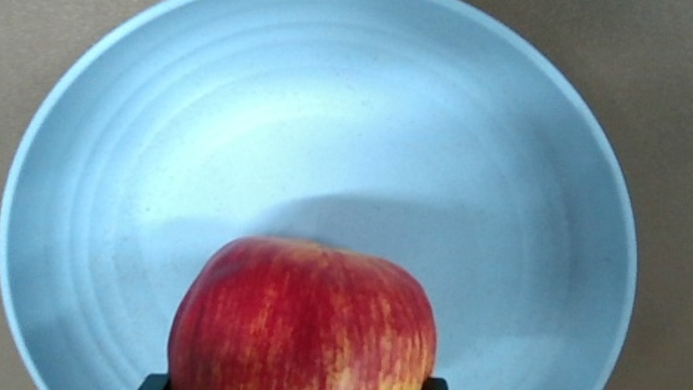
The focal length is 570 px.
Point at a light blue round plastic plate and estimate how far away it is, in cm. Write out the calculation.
Pixel: (121, 142)
Edges: (6, 187), (633, 231)
Size in the image = sqrt((633 - 6)**2 + (231 - 187)**2) = 629 px
Real size ~ 18.7 cm
Distance from the camera = focal length * real size / size in the image = 570 * 18.7 / 629 = 16.9 cm
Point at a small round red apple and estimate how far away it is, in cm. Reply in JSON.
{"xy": [300, 367], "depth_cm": 13.3}
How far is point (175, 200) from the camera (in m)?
0.192
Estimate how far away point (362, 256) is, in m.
0.161
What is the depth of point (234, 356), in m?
0.136
